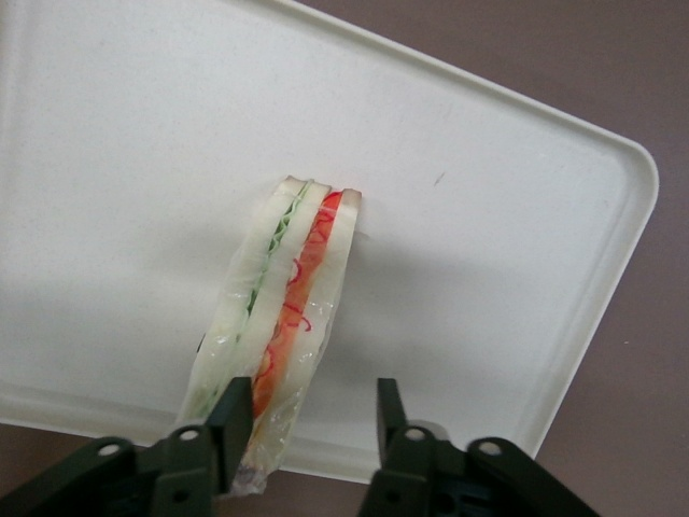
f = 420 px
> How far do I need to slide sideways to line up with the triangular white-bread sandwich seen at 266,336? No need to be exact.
Approximately 2 cm left.
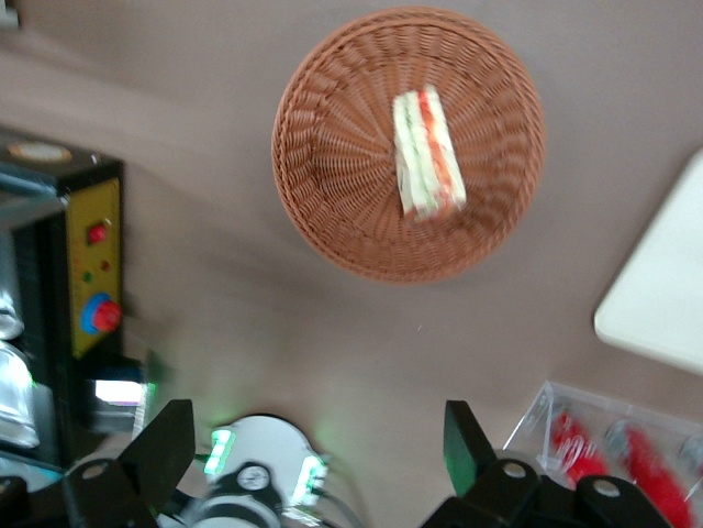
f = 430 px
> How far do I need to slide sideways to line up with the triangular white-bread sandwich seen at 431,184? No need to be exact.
Approximately 9 cm right.
